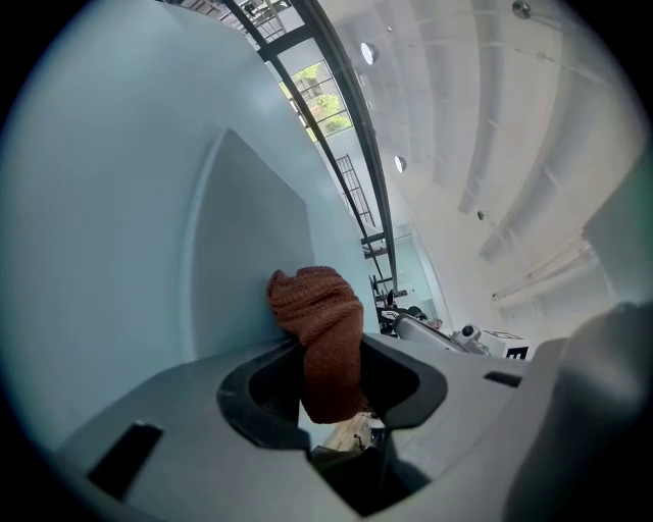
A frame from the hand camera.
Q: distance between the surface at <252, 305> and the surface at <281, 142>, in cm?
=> Estimated: 28.1 centimetres.
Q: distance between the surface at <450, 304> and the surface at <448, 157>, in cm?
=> Estimated: 393.7 centimetres.
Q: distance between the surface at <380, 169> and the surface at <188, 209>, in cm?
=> Estimated: 92.0 centimetres.
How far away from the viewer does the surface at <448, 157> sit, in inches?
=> I'd estimate 119.4 inches.
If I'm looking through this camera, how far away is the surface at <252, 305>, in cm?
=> Somewhere near 9.1 centimetres.
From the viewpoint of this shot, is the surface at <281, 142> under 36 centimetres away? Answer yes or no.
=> yes
